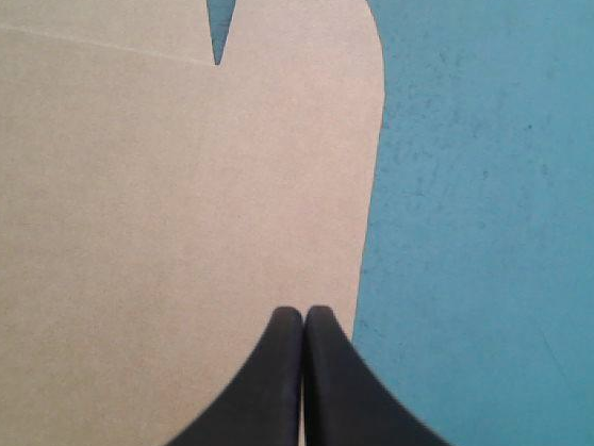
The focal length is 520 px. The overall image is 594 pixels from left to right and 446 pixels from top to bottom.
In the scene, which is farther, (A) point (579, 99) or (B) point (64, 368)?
(A) point (579, 99)

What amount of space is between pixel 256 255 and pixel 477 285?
12.7 centimetres

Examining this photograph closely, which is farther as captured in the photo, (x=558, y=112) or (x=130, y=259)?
(x=558, y=112)

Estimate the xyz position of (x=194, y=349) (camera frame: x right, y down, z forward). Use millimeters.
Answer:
(-54, 66, 277)

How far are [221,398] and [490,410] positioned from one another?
25.0cm

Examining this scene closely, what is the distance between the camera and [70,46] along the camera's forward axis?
0.300m

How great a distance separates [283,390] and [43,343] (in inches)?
8.85

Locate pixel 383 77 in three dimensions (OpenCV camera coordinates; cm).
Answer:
(5.3, -8.9, 32.0)

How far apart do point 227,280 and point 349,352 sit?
195 millimetres

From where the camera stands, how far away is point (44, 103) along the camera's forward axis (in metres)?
0.292

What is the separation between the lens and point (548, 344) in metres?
0.302

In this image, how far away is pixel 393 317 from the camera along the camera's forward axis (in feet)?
0.962

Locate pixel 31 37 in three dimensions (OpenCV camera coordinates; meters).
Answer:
(-0.151, -0.105, 0.298)

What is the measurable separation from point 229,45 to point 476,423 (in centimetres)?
25.5

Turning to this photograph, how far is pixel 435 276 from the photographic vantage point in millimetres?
301

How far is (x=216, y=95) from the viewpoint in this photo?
12.02 inches

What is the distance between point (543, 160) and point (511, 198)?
33mm

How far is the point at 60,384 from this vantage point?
265mm

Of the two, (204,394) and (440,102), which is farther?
(440,102)

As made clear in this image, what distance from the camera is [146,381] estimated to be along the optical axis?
27.1 cm

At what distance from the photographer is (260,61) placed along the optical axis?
31.3 cm
